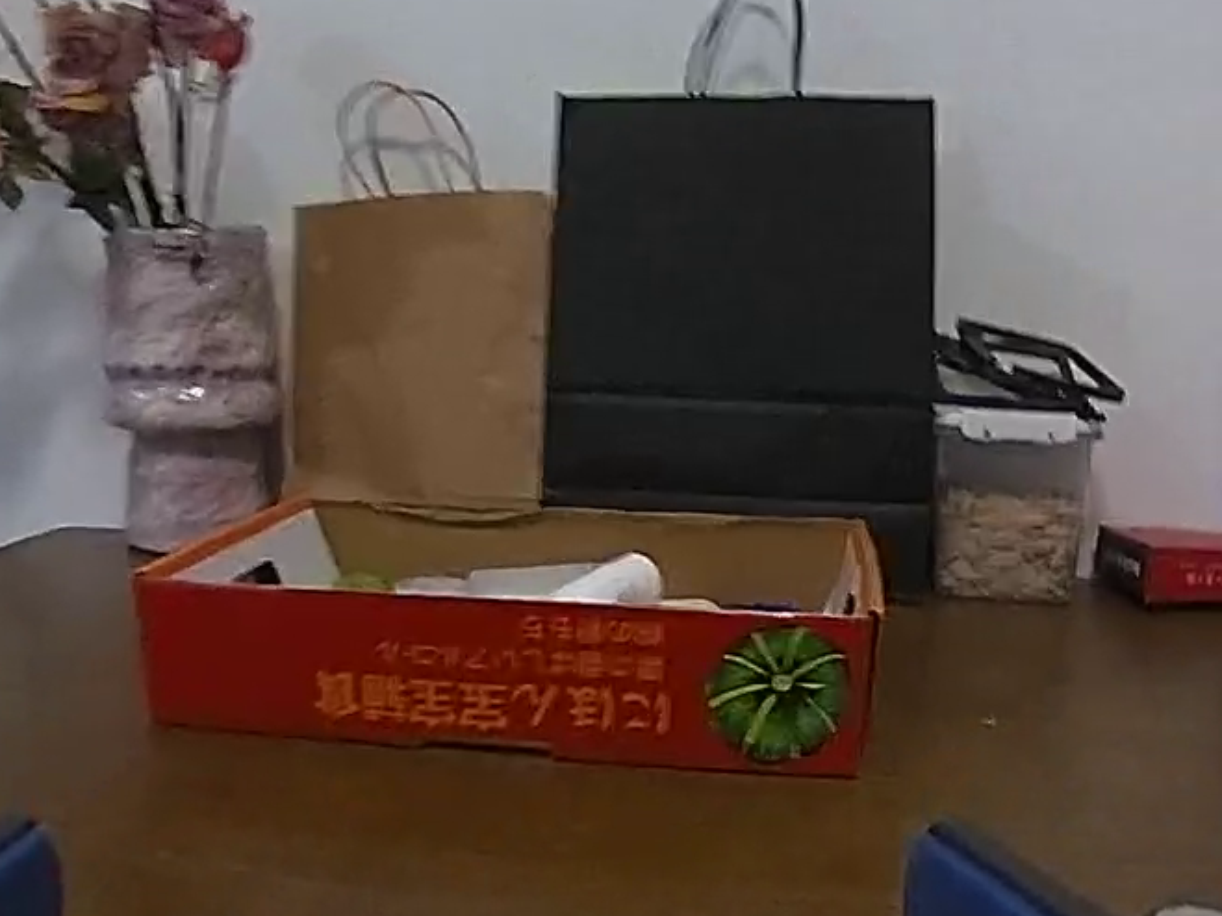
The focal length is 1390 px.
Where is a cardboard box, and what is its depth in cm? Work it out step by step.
Location: (262, 631)
Opposite edges: (140, 619), (875, 649)
Size in pixels = sqrt((875 - 140)**2 + (649 - 619)**2) = 736 px
True size ~ 32.0 cm
Depth = focal length * true size / size in pixels = 1390 * 32.0 / 736 = 60.4 cm
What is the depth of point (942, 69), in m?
0.90
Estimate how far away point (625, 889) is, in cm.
45.7
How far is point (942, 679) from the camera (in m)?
0.69
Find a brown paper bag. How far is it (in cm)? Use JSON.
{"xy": [416, 347], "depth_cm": 97.3}
